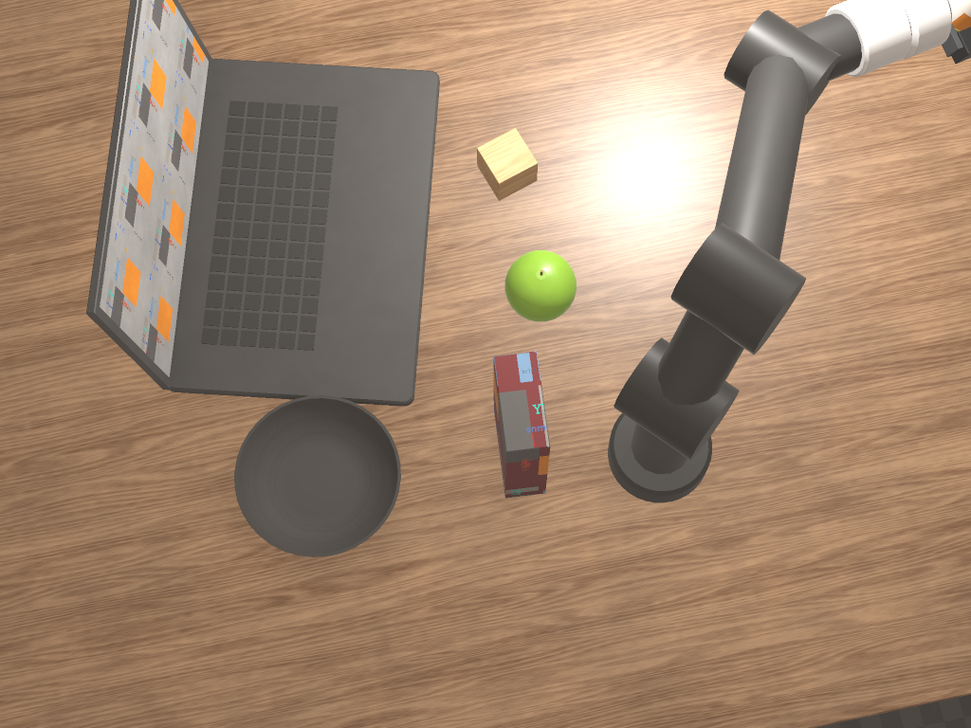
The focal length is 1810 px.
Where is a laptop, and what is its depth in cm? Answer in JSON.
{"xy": [264, 220], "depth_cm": 181.9}
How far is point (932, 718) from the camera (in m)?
1.126
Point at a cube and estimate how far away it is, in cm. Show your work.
Pixel: (506, 164)
Opposite edges: (494, 139), (520, 189)
Size in the image = sqrt((520 - 494)**2 + (189 - 139)**2) = 56 px
Real size ~ 5.7 cm
Depth = focal length * real size / size in the image = 1810 * 5.7 / 56 = 184.2 cm
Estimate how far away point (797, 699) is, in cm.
168.3
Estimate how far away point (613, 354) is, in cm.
178.7
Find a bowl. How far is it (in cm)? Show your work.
Pixel: (317, 476)
Opposite edges: (234, 476), (400, 476)
Size in the image = 400 - 234 = 166 px
Real size ~ 15.8 cm
Depth = focal length * real size / size in the image = 1810 * 15.8 / 166 = 172.3 cm
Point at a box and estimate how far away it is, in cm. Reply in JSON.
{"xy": [521, 424], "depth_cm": 158.7}
